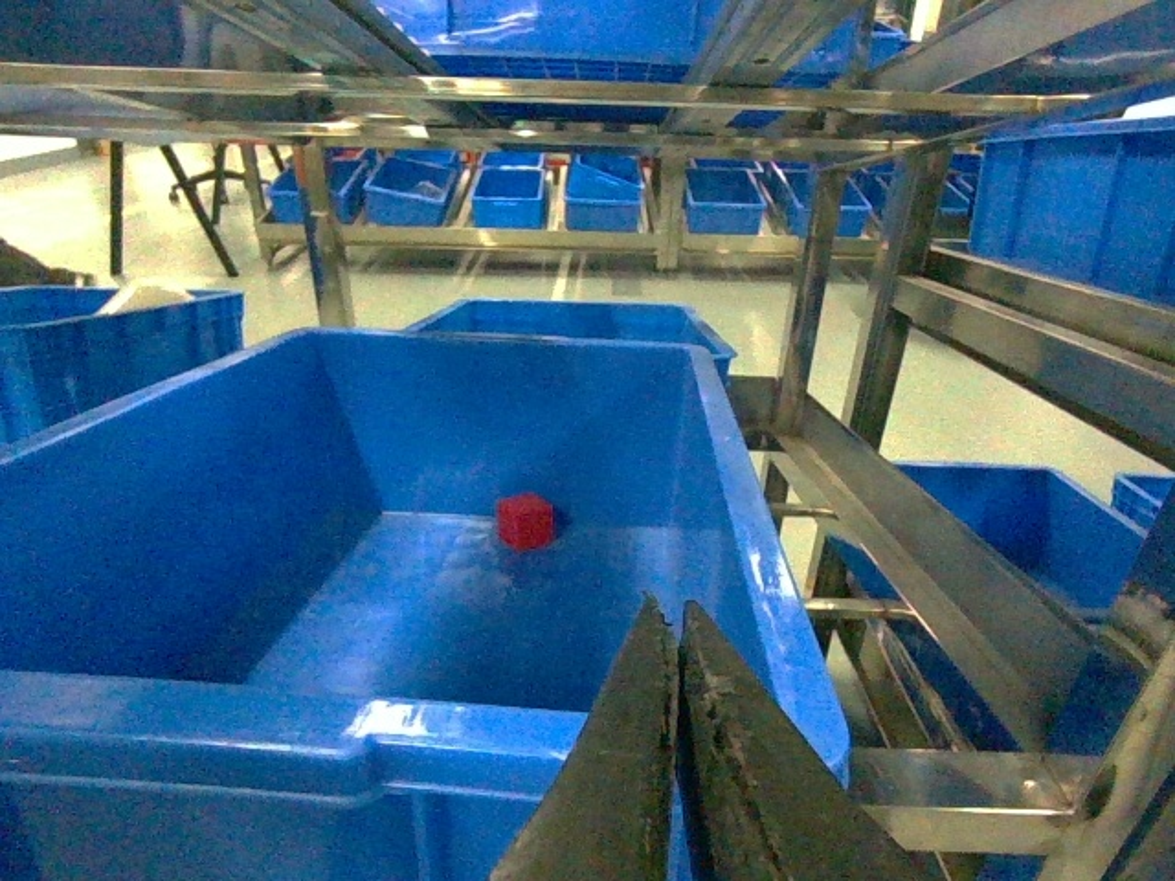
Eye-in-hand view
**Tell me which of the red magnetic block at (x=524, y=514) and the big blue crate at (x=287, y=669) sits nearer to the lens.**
The big blue crate.

